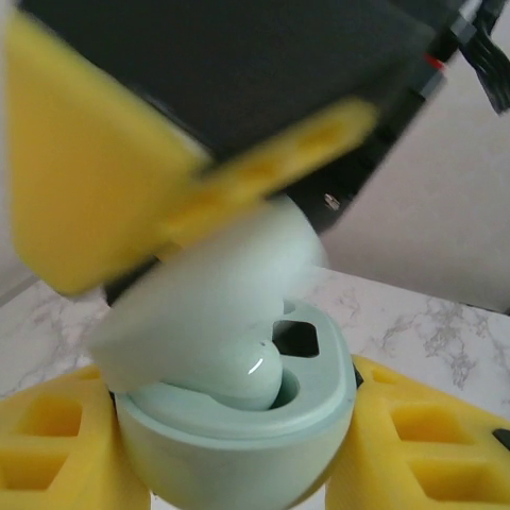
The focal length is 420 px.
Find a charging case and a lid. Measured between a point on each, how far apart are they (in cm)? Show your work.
Charging case: pixel (189, 323), depth: about 6.0 cm
Lid: pixel (225, 286), depth: about 5.9 cm
Offset in the image plane: about 0.8 cm
Depth offset = 6.0 - 5.9 = 0.1 cm
Distance = sqrt(offset in the image plane^2 + depth offset^2) = sqrt(0.8^2 + 0.1^2) = 0.8 cm
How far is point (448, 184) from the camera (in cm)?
63.5
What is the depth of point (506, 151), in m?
0.58
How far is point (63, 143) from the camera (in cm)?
5.5
